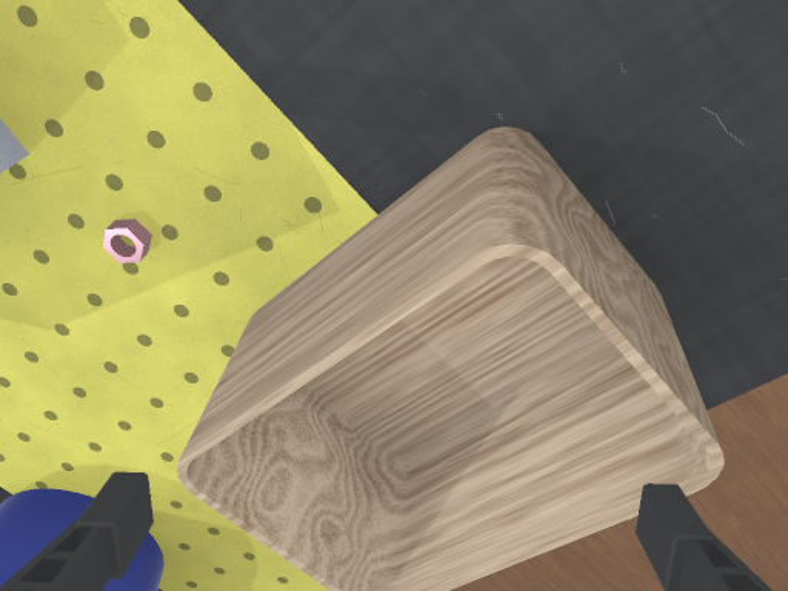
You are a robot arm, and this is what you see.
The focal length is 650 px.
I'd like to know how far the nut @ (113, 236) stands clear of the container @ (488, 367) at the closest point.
About 4 cm
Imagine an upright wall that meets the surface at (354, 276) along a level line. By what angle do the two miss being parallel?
About 0 degrees
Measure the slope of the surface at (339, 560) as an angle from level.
About 90 degrees
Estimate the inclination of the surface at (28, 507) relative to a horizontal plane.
About 82 degrees
